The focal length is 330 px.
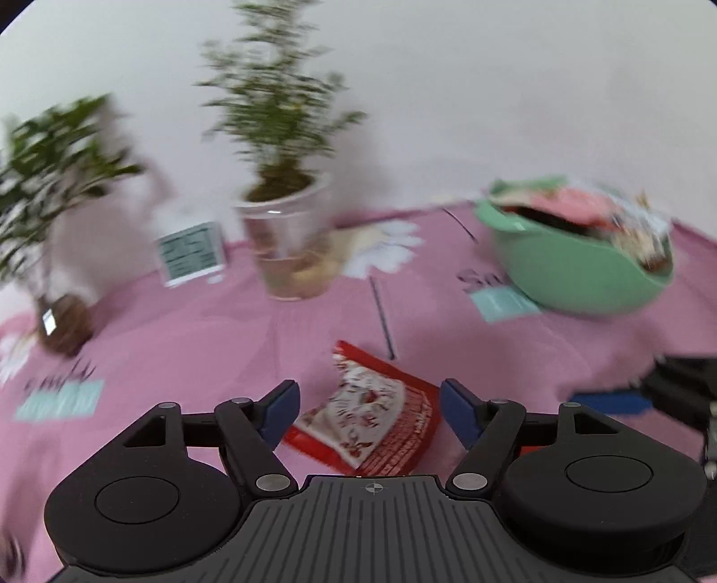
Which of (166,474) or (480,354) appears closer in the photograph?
(166,474)

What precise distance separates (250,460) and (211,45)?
1.480 feet

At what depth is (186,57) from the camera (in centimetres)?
28.3

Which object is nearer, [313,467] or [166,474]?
[166,474]

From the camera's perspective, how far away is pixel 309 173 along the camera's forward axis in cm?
33.4

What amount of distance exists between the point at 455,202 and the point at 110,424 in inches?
21.85

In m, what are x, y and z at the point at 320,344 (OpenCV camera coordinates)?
(-0.045, 0.035, 0.290)

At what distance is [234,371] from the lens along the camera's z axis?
0.27m

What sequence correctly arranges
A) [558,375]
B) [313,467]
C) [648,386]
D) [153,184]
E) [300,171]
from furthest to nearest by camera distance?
[153,184], [300,171], [558,375], [313,467], [648,386]

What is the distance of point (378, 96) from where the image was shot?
396mm

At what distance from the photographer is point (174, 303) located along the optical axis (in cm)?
36.6

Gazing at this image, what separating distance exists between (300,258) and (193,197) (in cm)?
21.0

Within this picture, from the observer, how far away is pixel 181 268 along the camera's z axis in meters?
0.41

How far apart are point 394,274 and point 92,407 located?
1.181 feet

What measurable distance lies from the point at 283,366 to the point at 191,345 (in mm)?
111

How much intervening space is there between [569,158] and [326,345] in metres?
0.60

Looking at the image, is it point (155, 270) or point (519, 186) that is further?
point (155, 270)

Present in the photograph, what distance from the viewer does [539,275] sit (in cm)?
25.9

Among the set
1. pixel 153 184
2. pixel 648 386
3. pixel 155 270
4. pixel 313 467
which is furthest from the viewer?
pixel 155 270

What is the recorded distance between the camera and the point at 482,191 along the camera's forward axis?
532 mm

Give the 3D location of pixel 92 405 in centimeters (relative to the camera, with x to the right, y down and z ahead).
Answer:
(-28.5, 10.3, 24.2)

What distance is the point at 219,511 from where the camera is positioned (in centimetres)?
5.0

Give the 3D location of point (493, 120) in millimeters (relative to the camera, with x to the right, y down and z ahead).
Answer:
(198, -299, 461)
